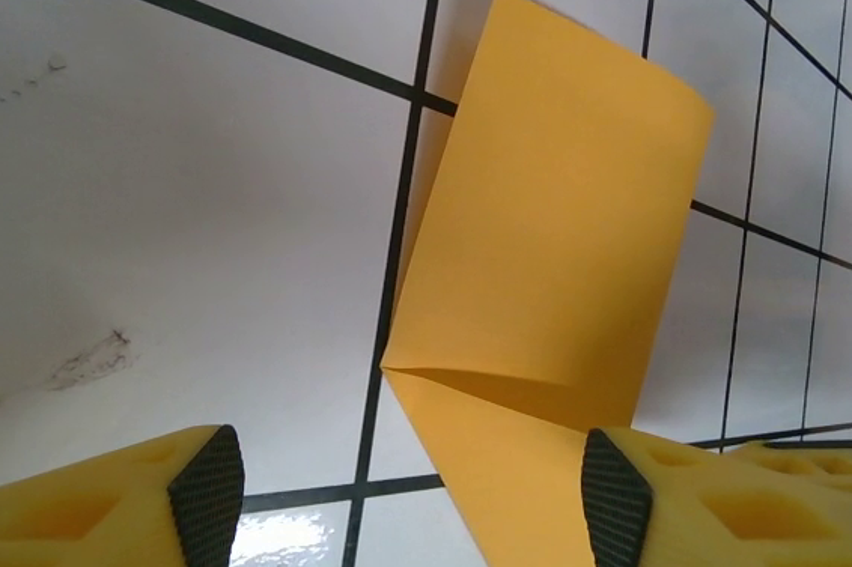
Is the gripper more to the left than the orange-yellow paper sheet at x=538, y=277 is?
Yes

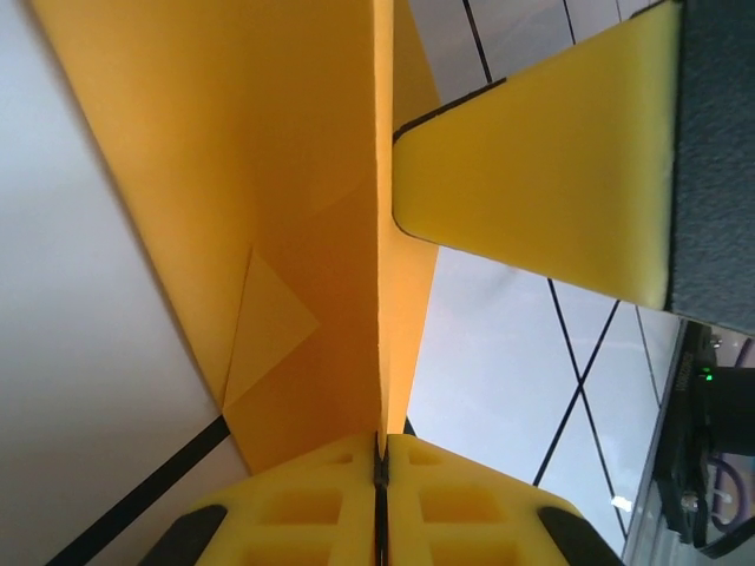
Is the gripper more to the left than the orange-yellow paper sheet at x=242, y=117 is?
No

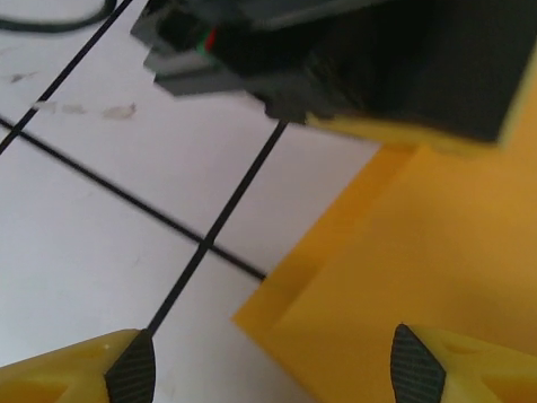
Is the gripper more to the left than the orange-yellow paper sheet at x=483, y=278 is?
Yes

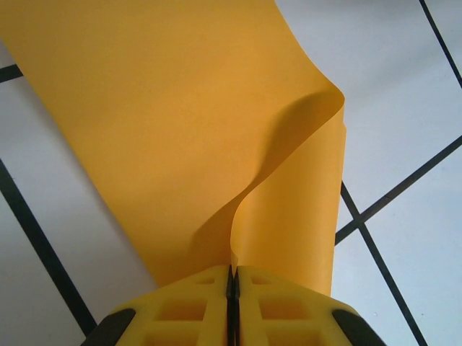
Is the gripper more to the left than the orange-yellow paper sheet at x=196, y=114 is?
No

